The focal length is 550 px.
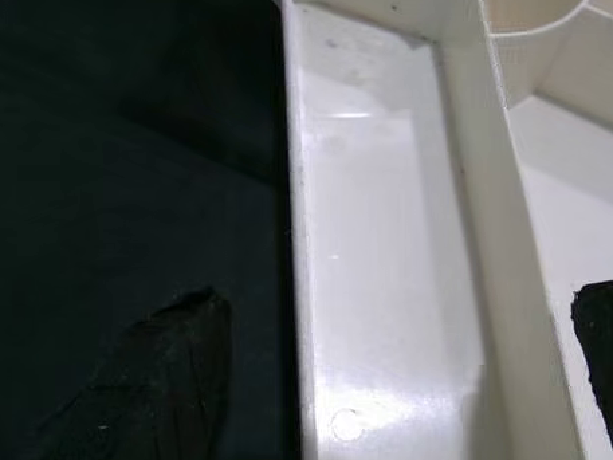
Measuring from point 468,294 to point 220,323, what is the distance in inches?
3.71

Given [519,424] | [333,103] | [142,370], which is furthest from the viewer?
[333,103]

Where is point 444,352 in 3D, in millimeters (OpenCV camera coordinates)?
(41, 36, 156)

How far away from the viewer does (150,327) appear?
0.086m

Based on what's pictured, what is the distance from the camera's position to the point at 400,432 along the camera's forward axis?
14.3cm

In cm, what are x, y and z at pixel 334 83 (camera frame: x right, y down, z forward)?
(1.1, -5.4, 20.4)

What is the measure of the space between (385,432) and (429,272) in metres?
0.052

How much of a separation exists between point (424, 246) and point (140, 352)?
11.5 centimetres

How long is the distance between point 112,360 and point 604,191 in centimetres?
19.3

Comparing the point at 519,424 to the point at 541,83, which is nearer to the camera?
the point at 519,424

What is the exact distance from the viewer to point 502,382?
15.2 centimetres

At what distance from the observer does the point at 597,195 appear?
0.203m

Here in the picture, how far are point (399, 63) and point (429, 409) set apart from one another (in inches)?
5.16

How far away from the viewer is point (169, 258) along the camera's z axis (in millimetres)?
169

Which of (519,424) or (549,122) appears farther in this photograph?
(549,122)

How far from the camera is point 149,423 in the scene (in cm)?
6.8

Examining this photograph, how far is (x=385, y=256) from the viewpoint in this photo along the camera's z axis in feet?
0.561

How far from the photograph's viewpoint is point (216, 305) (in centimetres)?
9.9

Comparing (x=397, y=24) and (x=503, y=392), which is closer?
(x=503, y=392)

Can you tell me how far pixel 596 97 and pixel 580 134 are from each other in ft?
0.052

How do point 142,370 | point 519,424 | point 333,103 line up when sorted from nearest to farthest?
point 142,370
point 519,424
point 333,103

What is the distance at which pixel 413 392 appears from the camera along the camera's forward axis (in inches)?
5.87

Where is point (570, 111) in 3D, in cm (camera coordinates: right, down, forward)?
(11.0, -4.9, 21.9)
